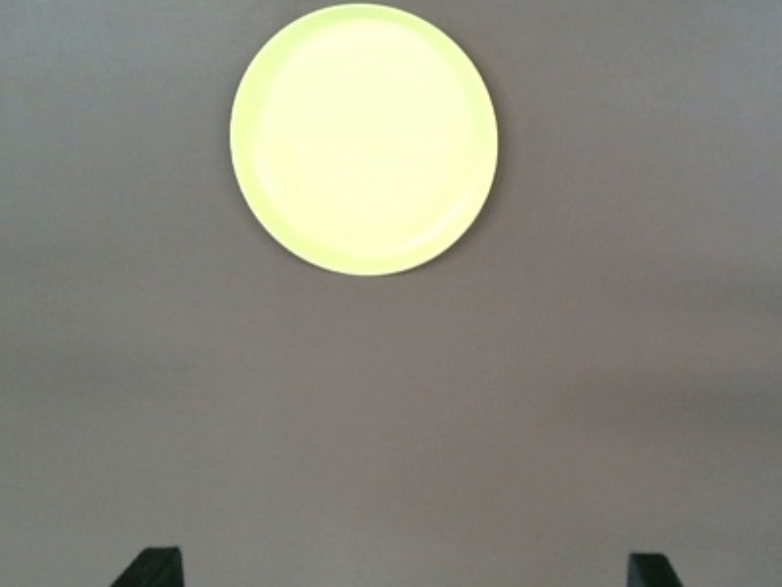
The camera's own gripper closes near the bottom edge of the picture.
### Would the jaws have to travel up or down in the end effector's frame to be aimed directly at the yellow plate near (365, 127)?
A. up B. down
A.

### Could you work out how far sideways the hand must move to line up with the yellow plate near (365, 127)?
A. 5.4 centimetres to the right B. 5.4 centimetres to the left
B.

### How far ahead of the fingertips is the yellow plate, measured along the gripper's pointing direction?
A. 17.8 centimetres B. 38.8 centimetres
B.

